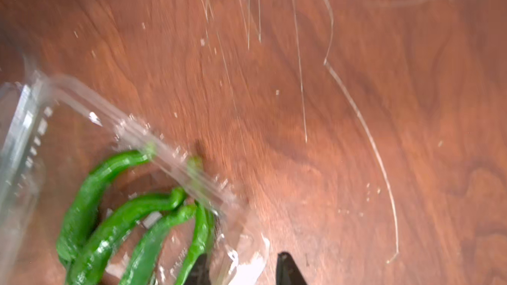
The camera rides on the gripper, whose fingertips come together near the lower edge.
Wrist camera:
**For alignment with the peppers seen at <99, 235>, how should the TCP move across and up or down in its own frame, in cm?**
Move 10.2 cm to the left and 5.0 cm down.

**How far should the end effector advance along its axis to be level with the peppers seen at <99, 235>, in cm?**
About 5.9 cm along the axis.

